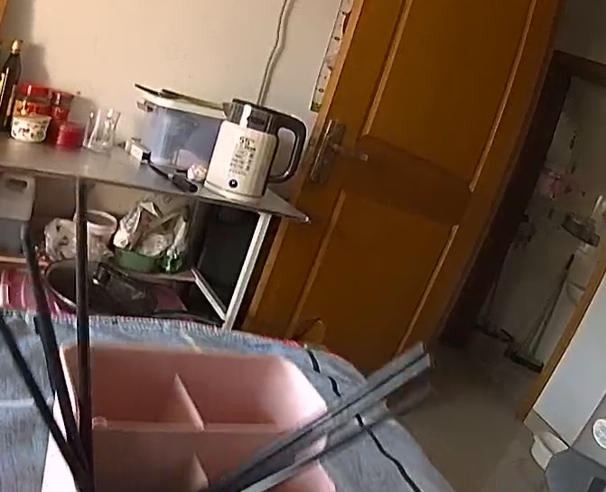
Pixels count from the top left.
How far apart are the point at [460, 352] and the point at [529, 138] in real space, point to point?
1.40 m.
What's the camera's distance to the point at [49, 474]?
0.27 m.
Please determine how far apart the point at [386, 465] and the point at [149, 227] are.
1.22 m.
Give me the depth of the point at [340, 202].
1.63 m.
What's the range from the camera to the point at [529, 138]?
3.16 m.
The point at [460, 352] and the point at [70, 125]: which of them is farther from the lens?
The point at [460, 352].
